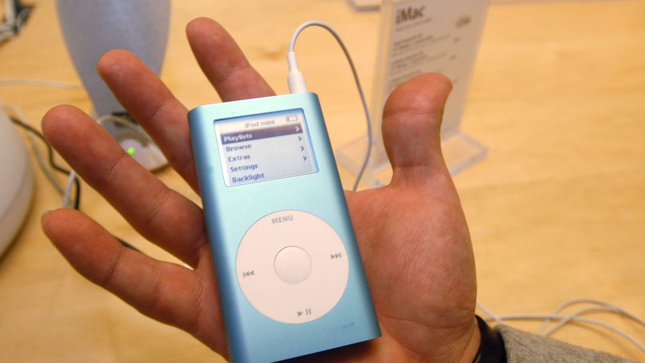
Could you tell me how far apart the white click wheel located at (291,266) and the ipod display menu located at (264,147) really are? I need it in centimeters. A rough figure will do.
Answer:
~5 cm.
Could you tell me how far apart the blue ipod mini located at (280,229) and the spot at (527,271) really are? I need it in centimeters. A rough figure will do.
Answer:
~12 cm.
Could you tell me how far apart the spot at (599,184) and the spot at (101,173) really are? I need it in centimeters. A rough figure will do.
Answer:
~24 cm.
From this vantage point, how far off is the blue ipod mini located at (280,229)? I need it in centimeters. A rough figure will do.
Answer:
~22 cm.
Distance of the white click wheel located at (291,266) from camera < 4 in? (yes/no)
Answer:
No.
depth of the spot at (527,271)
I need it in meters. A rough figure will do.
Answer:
~0.27 m.
